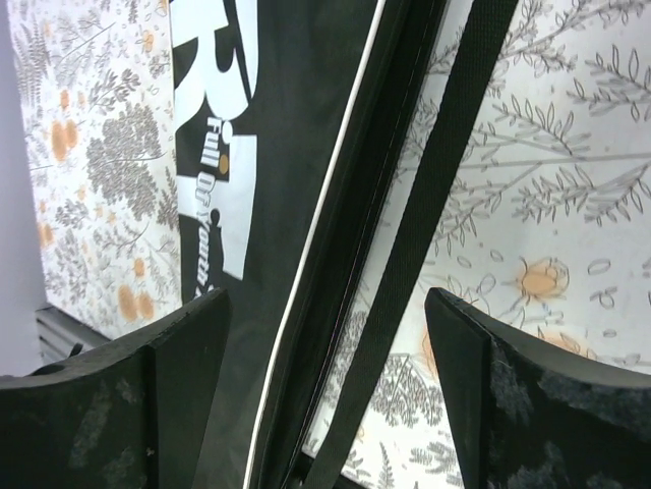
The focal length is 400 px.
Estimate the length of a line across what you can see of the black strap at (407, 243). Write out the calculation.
Physical span ≈ 1.8 cm
Endpoints: (396, 239), (427, 250)
Span in pixels = √((427 - 396)² + (250 - 239)²) = 33 px
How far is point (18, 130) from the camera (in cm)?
55.7
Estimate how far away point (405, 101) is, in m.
0.188
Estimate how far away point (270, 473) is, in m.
0.266
